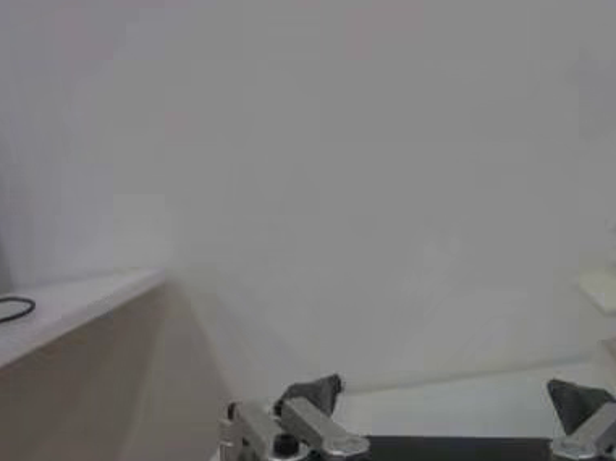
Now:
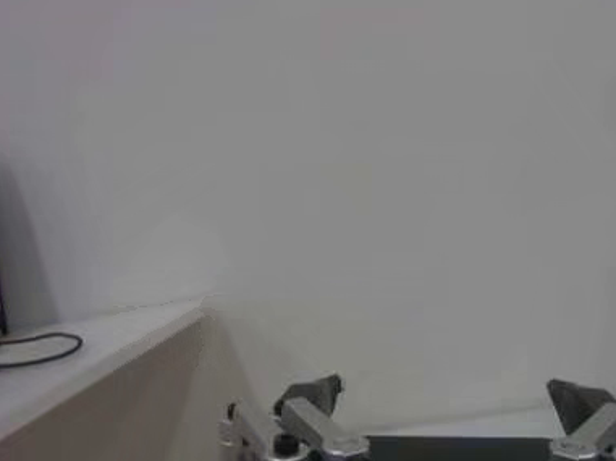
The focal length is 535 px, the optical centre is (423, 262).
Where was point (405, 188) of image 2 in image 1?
[363, 157]
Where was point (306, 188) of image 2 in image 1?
[265, 156]
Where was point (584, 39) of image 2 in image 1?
[540, 11]
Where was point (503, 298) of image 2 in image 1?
[460, 266]
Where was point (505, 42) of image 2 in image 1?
[463, 12]
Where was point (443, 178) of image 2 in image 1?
[401, 147]
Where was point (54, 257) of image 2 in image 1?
[8, 224]
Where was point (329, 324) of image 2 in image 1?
[288, 291]
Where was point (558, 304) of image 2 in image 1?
[513, 273]
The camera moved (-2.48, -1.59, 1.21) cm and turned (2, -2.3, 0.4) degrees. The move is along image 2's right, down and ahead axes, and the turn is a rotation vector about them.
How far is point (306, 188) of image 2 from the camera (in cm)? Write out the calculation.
In image 1: (265, 156)
Lens distortion: small
Corrected for the turn = (265, 156) rotated by (-2, 2.3, -0.4) degrees = (288, 177)
Disparity in x = 288 - 306 = -18 px
Pixels from centre = 288 - 423 = -135 px
Depth = (focal length * move right - pixels from centre * move ahead) / disparity = (535 * (-2.48) - (-135) * 1.21) / (-18) = (-1326.8 - (-163.35)) / (-18) = -1163.45 / (-18) = 64.6 cm
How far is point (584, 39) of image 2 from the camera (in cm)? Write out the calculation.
In image 1: (540, 11)
Lens distortion: small
Corrected for the turn = (540, 11) rotated by (-2, 2.3, -0.4) degrees = (559, 30)
Disparity in x = 559 - 584 = -25 px
Pixels from centre = 559 - 423 = 136 px
Depth = (focal length * move right - pixels from centre * move ahead) / disparity = (535 * (-2.48) - 136 * 1.21) / (-25) = (-1326.8 - 164.56) / (-25) = -1491.36 / (-25) = 59.7 cm
